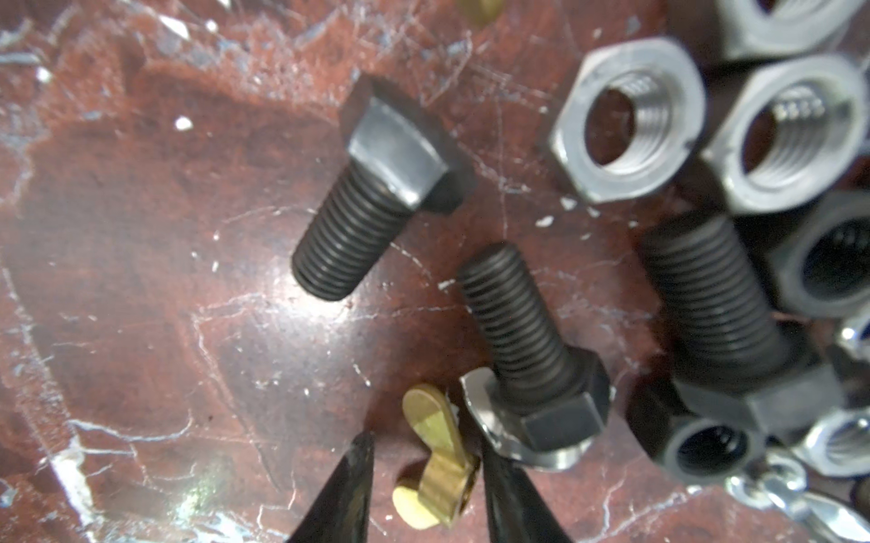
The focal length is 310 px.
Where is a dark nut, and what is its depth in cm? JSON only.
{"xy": [699, 449], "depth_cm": 8.0}
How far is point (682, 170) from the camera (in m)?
0.063
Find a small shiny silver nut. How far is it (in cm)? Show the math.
Location: (648, 69)
Opposite edges: (569, 92), (691, 148)
Size in pixels = √((691 − 569)² + (148 − 92)²) = 134 px
Real size ≈ 2.4 cm
Depth = focal length × real size ÷ size in pixels = 310 × 2.4 ÷ 134 = 5.6 cm
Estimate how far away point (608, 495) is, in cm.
10.3
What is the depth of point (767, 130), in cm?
6.3
